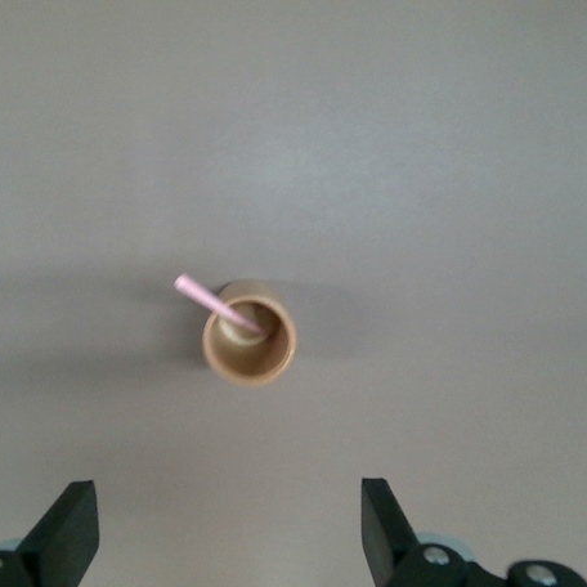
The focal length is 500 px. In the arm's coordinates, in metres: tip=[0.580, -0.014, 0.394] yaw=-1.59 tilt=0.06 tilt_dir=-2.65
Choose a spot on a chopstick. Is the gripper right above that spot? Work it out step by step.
Chopstick: pixel (219, 304)
Where the gripper would land: (236, 320)
Gap right in the image: about -0.013 m
Gap up in the image: about 0.023 m
Image right, in the arm's axes = (cos(yaw), sin(yaw)) = (cos(-1.59), sin(-1.59)) = (-0.019, -1.000)
Image up, in the arm's axes = (-sin(yaw), cos(yaw)) = (1.000, -0.019)
Move = gap right * image right + gap up * image up = -0.013 * (-0.019, -1.000) + 0.023 * (1.000, -0.019) = (0.023, 0.013) m
New position = tip + move = (0.580, -0.014) + (0.023, 0.013) = (0.603, -0.001) m
Distance to move = sqrt(0.023^2 + 0.013^2) = 0.026 m
Lined up (within 0.02 m)? 0.026 >= 0.02, so no
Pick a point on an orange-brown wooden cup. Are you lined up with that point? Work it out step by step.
Orange-brown wooden cup: pixel (250, 340)
Where the gripper would land: (236, 320)
Gap right in the image: about 0.014 m
Gap up in the image: about -0.039 m
Image right, in the arm's axes = (cos(yaw), sin(yaw)) = (cos(-1.59), sin(-1.59)) = (-0.019, -1.000)
Image up, in the arm's axes = (-sin(yaw), cos(yaw)) = (1.000, -0.019)
Move = gap right * image right + gap up * image up = 0.014 * (-0.019, -1.000) + (-0.039) * (1.000, -0.019) = (-0.039, -0.013) m
New position = tip + move = (0.580, -0.014) + (-0.039, -0.013) = (0.541, -0.027) m
Distance to move = sqrt((-0.039)^2 + (-0.013)^2) = 0.041 m
Lined up (within 0.02 m)? 0.041 >= 0.02, so no
